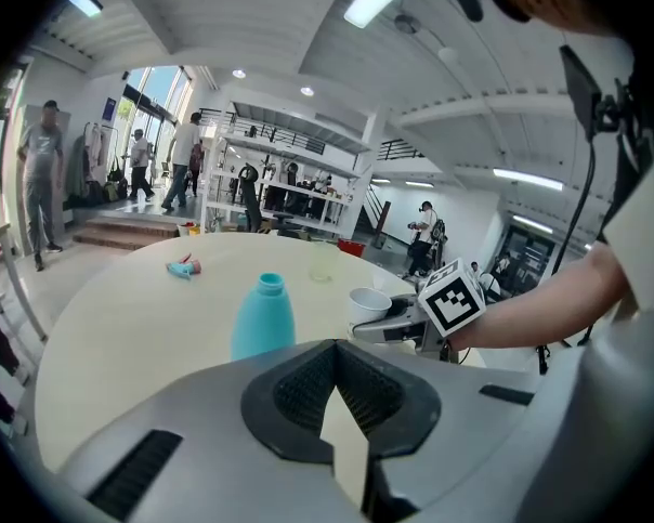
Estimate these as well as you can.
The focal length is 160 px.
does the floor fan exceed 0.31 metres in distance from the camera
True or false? I don't see the floor fan anywhere in the frame.
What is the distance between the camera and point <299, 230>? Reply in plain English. Measured from the camera, point <299, 230> is 2.01 metres away.
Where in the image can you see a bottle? <264, 318>
